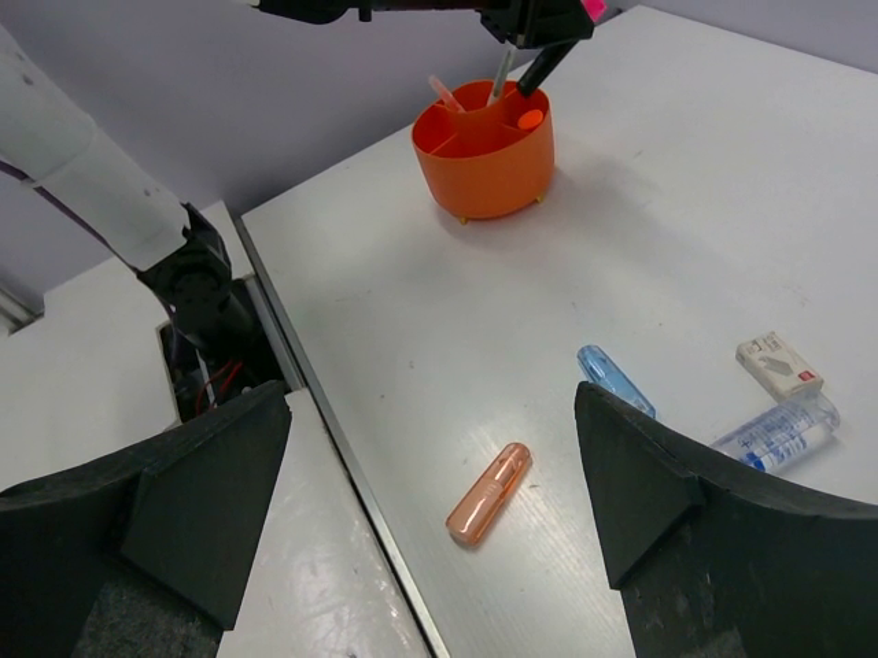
What is the projected distance from the fingertips to the orange pen at (473, 514) along the approach direction?
2.4 inches

gripper pushed 11 inches where it points... still short of the orange tub at (489, 167)?
yep

How far is the orange tub at (489, 167) displaced sideways from the gripper fingers?
right by 1.6 inches

Left or right of the claw is the orange pen at (473, 514)?
right

